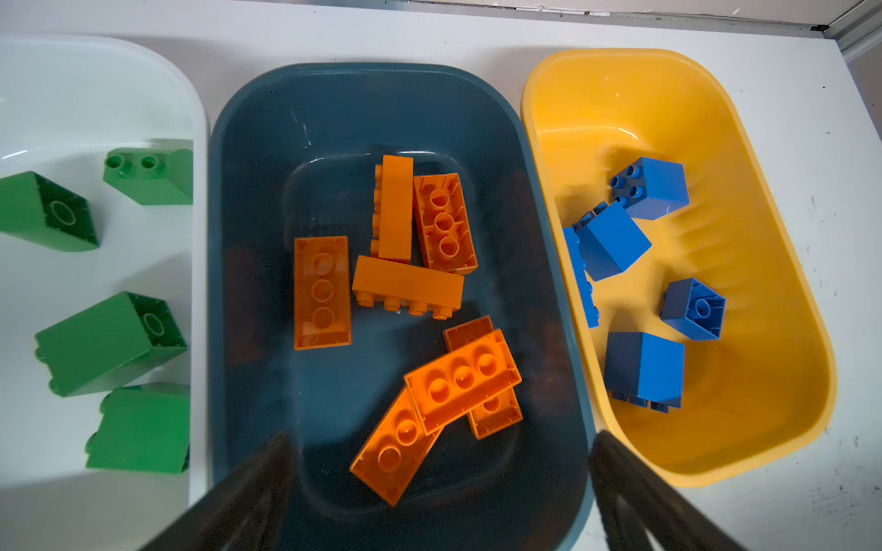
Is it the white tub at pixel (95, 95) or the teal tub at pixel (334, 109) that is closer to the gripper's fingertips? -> teal tub
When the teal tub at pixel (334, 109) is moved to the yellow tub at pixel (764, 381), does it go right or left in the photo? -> right
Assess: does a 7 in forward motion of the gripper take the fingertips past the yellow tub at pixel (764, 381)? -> yep
